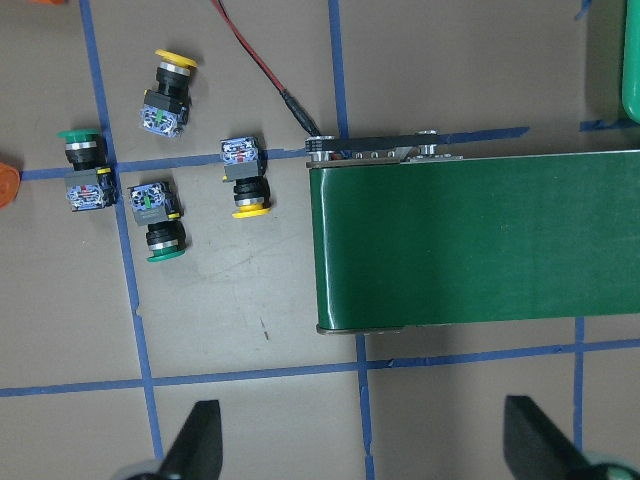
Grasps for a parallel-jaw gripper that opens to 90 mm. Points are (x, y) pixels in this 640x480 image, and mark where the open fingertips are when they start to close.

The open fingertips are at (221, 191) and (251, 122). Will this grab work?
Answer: Yes

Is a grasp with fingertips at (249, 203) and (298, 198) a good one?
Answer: No

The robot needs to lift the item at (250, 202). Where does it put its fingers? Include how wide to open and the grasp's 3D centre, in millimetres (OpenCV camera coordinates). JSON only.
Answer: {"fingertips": [[218, 181], [274, 171]], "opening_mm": 58, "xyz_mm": [-78, -66, 472]}

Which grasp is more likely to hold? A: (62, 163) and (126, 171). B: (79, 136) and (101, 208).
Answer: A

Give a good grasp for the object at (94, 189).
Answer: [[65, 171], [122, 169]]

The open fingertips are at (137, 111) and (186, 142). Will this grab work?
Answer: Yes

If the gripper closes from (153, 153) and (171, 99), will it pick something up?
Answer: No

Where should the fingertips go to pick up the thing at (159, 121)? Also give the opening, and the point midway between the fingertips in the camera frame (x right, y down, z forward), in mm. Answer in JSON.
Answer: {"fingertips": [[132, 83], [211, 107]], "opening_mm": 81, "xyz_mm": [-149, -144, 458]}

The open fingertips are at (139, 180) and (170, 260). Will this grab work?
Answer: Yes

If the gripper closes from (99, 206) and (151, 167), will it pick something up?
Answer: No

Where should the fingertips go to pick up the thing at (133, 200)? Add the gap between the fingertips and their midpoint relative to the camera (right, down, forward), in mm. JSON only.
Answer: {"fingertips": [[158, 176], [168, 262]], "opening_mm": 90, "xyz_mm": [-164, -23, 480]}

